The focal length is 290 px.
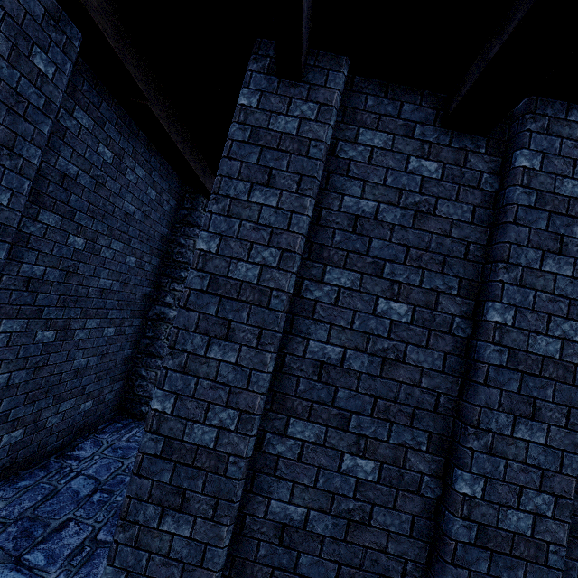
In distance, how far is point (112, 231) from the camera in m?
5.24

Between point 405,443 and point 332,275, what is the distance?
1.72 meters

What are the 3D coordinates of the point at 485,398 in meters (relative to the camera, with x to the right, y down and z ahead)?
(1.72, 0.96, 2.53)

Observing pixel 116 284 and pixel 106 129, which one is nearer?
pixel 106 129

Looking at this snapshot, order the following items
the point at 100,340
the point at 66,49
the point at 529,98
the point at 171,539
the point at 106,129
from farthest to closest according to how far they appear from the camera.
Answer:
the point at 100,340 → the point at 106,129 → the point at 66,49 → the point at 529,98 → the point at 171,539

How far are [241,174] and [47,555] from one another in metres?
4.83

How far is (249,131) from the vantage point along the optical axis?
282 cm

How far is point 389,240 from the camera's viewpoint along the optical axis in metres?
2.89

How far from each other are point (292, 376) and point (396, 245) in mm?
1648

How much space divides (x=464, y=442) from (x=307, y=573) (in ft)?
6.04

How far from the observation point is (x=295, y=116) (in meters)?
2.83

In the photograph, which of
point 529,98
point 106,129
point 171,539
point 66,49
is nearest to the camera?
point 171,539

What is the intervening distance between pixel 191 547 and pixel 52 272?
399cm

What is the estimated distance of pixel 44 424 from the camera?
15.7 feet

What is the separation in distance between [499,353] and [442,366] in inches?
18.7

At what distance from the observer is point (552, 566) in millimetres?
2389

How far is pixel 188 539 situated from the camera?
2.47m

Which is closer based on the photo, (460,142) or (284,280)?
(284,280)

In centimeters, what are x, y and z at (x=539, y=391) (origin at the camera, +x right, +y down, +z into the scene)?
(219, 90, 253)

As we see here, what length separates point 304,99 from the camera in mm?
2846

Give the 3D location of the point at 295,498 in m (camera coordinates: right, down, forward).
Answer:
(0.06, 1.94, 2.67)

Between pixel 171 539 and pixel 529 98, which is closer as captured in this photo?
pixel 171 539

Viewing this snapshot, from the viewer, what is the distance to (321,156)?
278 cm
